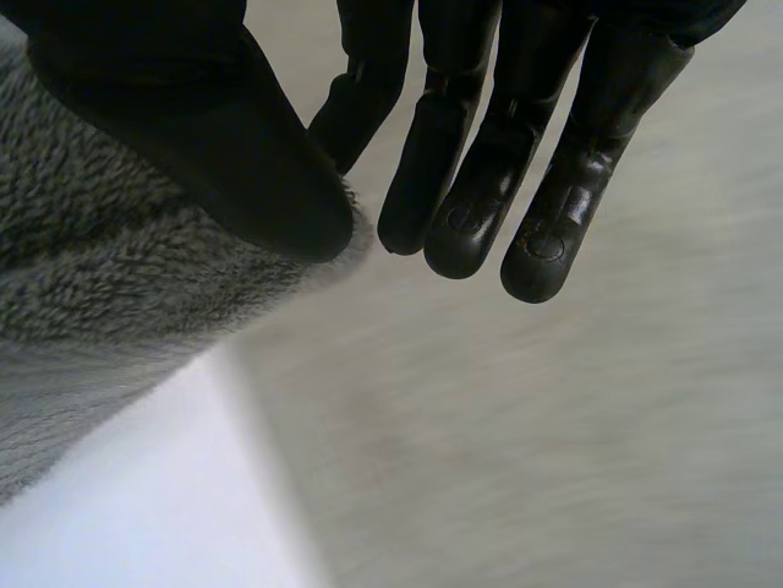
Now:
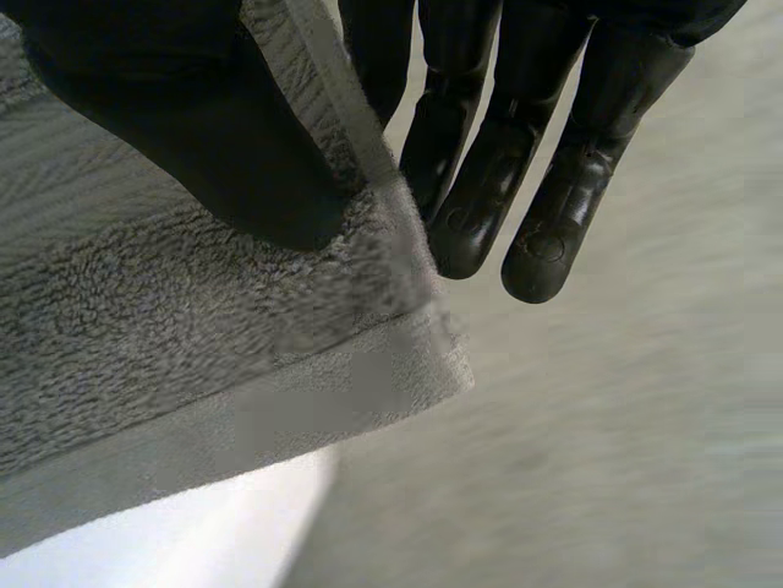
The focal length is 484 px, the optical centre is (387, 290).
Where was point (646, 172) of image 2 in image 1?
[595, 364]
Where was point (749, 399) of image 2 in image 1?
out of view
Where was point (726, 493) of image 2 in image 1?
out of view
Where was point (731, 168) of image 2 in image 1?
[670, 357]
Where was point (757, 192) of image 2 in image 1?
[699, 379]
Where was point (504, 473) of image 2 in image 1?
out of view
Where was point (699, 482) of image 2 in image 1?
out of view
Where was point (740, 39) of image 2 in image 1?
[654, 248]
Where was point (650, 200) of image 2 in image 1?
[603, 390]
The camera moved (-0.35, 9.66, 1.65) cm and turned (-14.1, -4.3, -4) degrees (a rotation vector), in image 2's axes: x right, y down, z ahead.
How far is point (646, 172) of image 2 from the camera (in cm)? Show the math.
Same point in image 1: (595, 364)
Lens distortion: small
Without the rotation = (595, 364) rotated by (14.1, 4.3, 4) degrees = (635, 261)
Shift in y = 261 - 172 = 89 px
Pixels from centre = 261 - 290 = -29 px
Depth = (focal length * move down - pixels from centre * move ahead) / shift = (484 * 9.66 - (-29) * 1.65) / 89 = (4675.44 - (-47.85)) / 89 = 4723.29 / 89 = 53.1 cm
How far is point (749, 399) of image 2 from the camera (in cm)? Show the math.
Same point in image 1: out of view, so can't triangulate
Depth by eye ≈ 50.8 cm
